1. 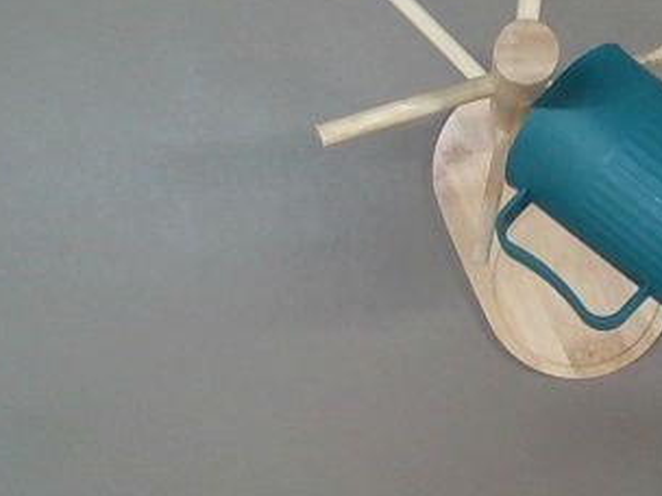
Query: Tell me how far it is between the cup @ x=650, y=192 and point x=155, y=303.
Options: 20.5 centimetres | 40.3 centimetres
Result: 40.3 centimetres
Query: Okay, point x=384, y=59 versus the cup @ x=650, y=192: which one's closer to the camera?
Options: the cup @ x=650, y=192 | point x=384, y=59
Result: the cup @ x=650, y=192
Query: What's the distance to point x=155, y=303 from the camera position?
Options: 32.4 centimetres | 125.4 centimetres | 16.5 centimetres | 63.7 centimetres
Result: 63.7 centimetres
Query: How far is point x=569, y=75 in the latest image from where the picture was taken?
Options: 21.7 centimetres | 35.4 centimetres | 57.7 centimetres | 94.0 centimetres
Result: 35.4 centimetres
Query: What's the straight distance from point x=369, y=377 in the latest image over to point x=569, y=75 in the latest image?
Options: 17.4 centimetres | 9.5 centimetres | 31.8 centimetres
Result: 31.8 centimetres
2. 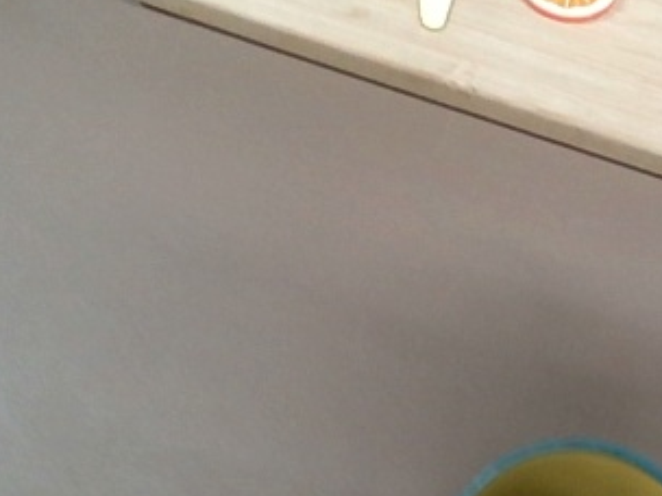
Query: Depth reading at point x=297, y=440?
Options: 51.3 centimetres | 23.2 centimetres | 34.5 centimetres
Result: 34.5 centimetres
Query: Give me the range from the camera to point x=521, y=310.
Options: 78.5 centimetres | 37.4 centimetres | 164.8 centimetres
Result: 37.4 centimetres
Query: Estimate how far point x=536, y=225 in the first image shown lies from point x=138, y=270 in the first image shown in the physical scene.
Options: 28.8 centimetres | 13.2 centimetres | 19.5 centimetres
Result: 28.8 centimetres
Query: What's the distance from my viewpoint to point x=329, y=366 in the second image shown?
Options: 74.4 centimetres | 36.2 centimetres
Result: 36.2 centimetres
